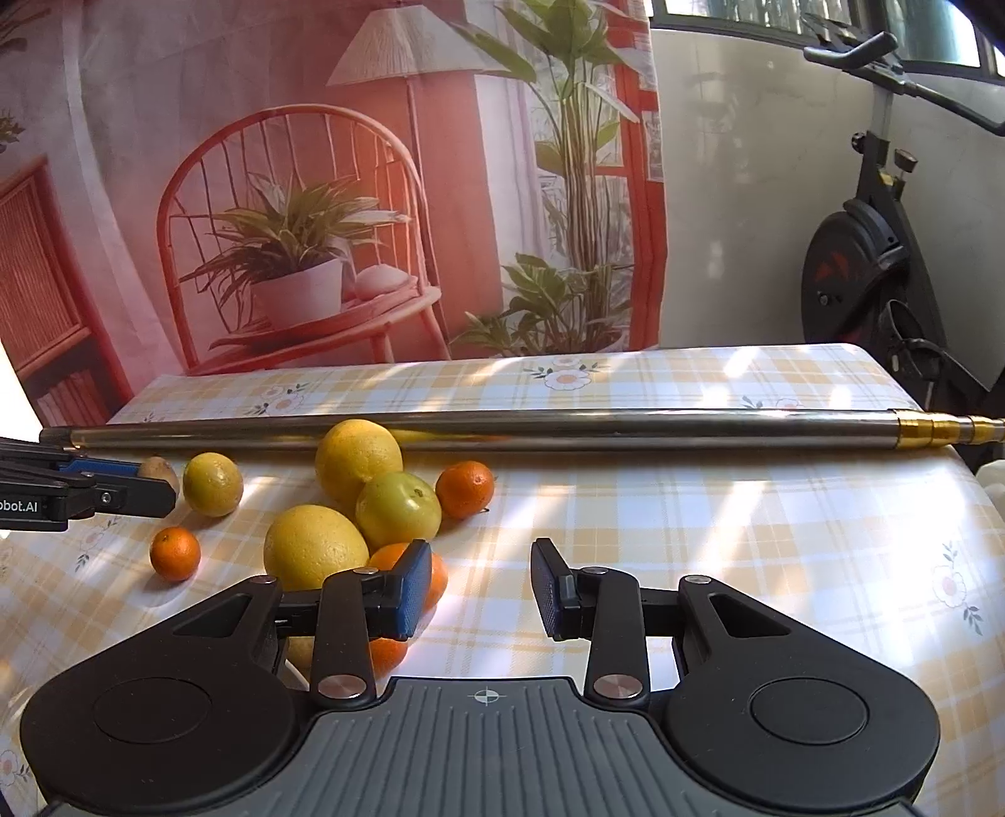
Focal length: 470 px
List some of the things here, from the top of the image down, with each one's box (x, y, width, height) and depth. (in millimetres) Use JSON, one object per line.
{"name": "printed fabric backdrop", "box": [0, 0, 666, 425], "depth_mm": 491}
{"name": "metal pole", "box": [40, 409, 965, 43], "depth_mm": 300}
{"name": "yellow round fruit", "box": [315, 419, 88, 95], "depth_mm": 270}
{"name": "yellow round fruit", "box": [182, 452, 62, 65], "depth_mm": 288}
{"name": "orange tangerine", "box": [435, 461, 59, 59], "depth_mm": 262}
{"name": "yellow round fruit", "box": [356, 472, 86, 79], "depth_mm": 241}
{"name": "yellow round fruit", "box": [263, 505, 106, 86], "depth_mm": 212}
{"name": "orange tangerine", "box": [149, 527, 52, 55], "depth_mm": 250}
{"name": "orange tangerine", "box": [367, 544, 81, 67], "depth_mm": 219}

